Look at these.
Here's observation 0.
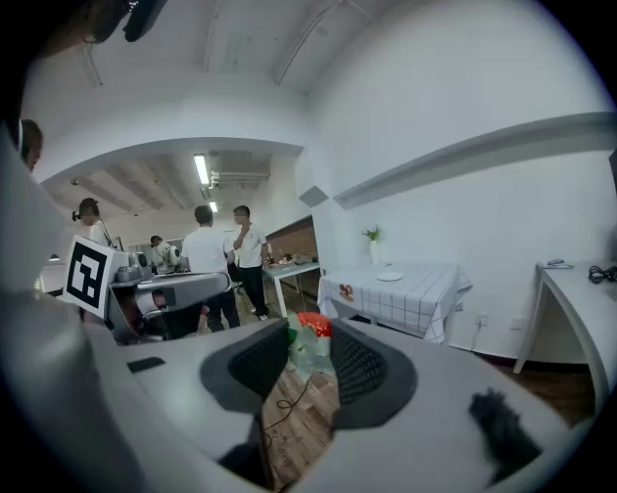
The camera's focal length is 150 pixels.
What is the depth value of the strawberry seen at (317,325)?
10.3 centimetres
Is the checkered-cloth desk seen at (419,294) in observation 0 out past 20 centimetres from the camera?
Yes
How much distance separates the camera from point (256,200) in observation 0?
434.8 centimetres
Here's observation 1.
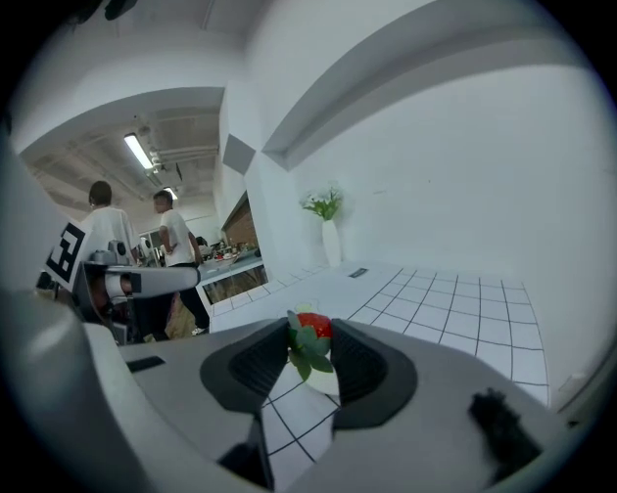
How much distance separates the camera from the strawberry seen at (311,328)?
10.3 centimetres
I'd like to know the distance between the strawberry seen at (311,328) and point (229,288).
293.4 centimetres
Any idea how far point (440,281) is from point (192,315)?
263.7 centimetres
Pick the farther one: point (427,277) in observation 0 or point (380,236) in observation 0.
Point (380,236) in observation 0
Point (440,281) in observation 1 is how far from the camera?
32.4 centimetres
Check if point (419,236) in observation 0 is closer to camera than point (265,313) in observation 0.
Yes
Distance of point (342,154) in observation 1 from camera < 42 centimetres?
No
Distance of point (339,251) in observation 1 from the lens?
63.2 centimetres
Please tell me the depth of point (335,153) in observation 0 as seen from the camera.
129.1 centimetres
